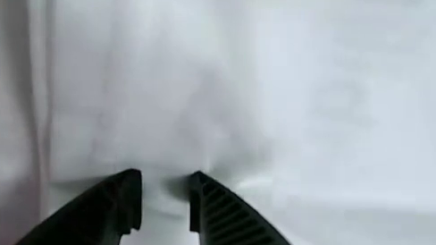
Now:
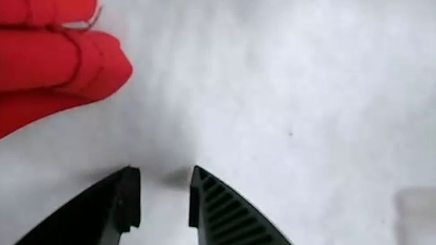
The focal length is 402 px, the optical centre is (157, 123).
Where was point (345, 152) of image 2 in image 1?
out of view
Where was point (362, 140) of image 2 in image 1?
out of view
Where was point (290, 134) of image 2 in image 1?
out of view
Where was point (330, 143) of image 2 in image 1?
out of view
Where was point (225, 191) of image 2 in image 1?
on the gripper
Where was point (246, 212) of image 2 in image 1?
on the gripper
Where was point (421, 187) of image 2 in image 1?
out of view
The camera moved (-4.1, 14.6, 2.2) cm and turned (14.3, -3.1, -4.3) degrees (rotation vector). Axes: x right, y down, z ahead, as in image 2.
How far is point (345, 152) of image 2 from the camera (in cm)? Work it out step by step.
In image 1: out of view, so can't triangulate
Estimated depth ≈ 12.3 cm
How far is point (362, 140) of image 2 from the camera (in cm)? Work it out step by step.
In image 1: out of view, so can't triangulate
Estimated depth ≈ 12.1 cm
